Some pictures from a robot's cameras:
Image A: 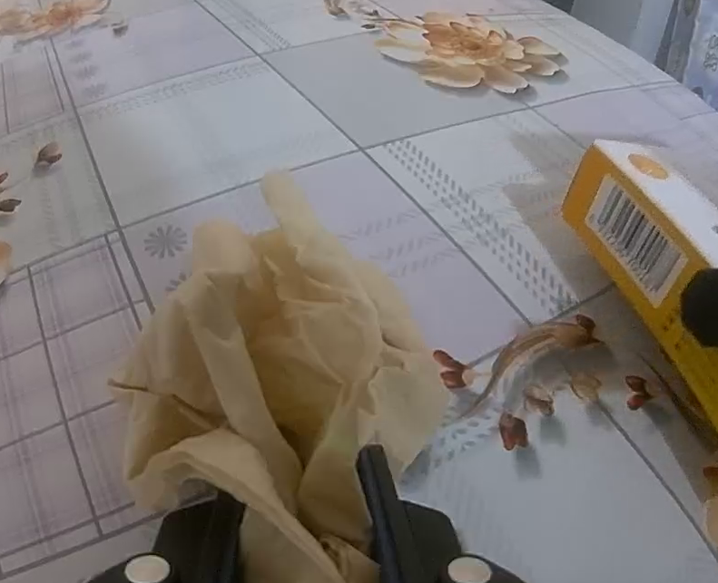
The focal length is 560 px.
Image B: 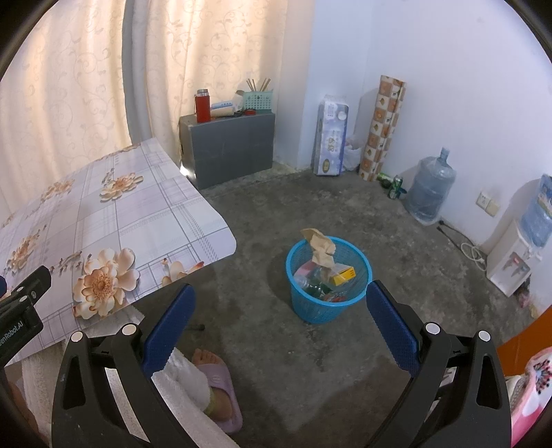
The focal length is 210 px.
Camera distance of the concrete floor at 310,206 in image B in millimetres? 1133 mm
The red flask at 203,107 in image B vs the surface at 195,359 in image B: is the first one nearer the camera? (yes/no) no
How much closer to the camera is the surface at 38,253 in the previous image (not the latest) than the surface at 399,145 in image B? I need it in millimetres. 1081 mm
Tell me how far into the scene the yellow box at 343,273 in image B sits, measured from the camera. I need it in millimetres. 572 mm
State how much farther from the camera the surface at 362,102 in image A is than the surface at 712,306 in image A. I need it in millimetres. 129 mm
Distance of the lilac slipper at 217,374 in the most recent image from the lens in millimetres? 446 mm
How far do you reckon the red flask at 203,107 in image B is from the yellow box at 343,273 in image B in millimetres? 1021 mm
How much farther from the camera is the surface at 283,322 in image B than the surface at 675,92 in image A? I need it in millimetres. 353 mm
